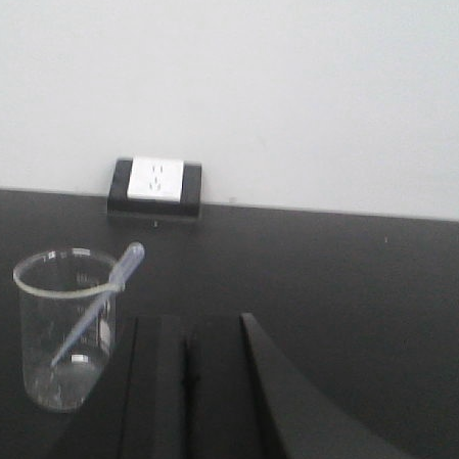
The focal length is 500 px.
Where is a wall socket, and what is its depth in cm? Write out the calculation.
Position in the image: (156, 183)
Edge pixels: (129, 177), (182, 181)
Span in pixels = √((182 − 129)² + (181 − 177)²) = 53 px
True span ≈ 8.7 cm
Distance from the camera = focal length × true span ÷ span in pixels = 500 × 8.7 ÷ 53 = 82.1 cm
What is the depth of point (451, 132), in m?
0.83
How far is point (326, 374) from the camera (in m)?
0.43
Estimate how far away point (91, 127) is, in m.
0.85
